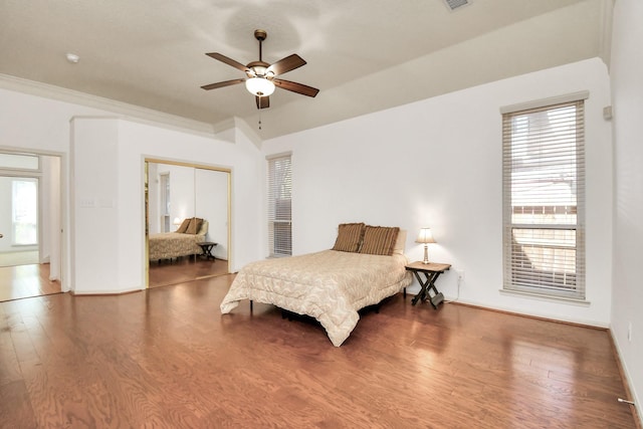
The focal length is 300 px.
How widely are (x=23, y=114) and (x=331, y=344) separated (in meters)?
5.38

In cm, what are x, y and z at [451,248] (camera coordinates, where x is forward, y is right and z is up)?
(412, 178, -47)

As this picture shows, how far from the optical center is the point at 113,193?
4609 mm

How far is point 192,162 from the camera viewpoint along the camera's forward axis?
544 cm

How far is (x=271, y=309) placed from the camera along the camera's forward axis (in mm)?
3811

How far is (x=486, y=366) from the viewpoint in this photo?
2402mm

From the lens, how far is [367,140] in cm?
500

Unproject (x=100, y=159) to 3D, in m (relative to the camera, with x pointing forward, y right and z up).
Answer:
(4.54, -3.32, 0.83)

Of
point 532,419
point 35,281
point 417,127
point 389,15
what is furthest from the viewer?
point 35,281

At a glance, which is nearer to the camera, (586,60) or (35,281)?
(586,60)

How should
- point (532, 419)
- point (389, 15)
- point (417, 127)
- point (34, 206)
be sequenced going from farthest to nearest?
point (34, 206)
point (417, 127)
point (389, 15)
point (532, 419)

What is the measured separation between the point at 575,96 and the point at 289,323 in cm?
396

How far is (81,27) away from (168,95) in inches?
70.5

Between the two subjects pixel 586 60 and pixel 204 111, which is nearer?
pixel 586 60

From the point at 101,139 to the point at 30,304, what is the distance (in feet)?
8.05

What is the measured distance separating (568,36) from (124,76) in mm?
5528

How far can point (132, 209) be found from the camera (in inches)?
189

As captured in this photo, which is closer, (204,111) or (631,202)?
(631,202)

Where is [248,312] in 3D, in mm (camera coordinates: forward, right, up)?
(3691, -892, -1206)

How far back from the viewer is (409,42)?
344 centimetres

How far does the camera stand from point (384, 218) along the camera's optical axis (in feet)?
15.7

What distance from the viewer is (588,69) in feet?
10.6

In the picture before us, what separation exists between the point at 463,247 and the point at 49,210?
8.10 meters
